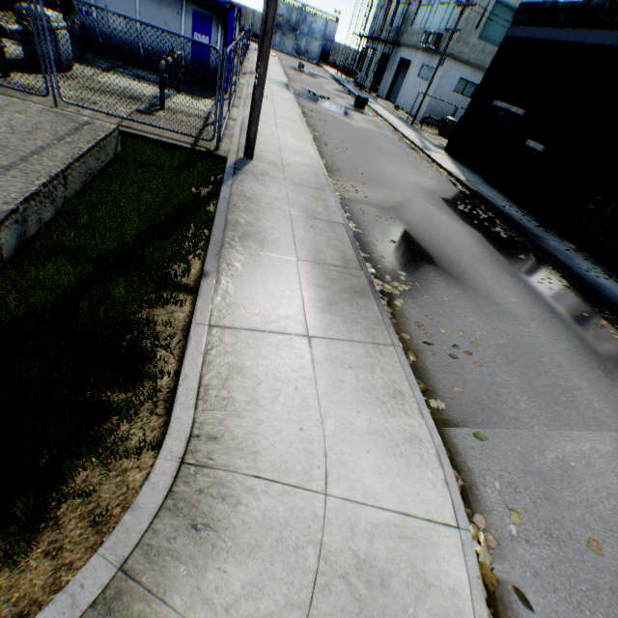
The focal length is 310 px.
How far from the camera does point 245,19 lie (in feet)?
155

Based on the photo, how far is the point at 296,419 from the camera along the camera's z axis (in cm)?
331

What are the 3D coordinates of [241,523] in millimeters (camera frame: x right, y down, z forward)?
(-543, 1738, 2500)

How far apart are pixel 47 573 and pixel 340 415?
263 cm

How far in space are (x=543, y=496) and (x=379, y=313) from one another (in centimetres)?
308

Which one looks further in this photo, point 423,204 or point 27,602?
point 423,204

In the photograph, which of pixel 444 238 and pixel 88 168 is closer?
pixel 88 168

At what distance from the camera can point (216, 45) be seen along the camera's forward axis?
1284cm

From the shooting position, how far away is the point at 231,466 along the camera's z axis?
279 cm

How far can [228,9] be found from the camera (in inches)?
499

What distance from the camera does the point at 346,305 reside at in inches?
198

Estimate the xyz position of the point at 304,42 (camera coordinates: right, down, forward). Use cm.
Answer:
(-70, -4286, 4978)

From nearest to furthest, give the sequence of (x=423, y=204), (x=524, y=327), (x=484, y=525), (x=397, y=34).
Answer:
(x=484, y=525) < (x=524, y=327) < (x=423, y=204) < (x=397, y=34)

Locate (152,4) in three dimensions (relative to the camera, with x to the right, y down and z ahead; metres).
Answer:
(-6.03, -11.72, 11.88)

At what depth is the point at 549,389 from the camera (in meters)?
5.27

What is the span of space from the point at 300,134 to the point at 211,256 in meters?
9.83

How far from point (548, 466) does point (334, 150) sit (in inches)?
501

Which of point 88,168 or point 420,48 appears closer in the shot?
point 88,168

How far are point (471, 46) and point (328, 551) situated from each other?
3405cm

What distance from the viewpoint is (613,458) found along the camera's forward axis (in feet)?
14.8

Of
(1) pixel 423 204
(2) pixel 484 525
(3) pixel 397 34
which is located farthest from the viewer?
(3) pixel 397 34

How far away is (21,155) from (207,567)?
594cm

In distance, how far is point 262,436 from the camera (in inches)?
121
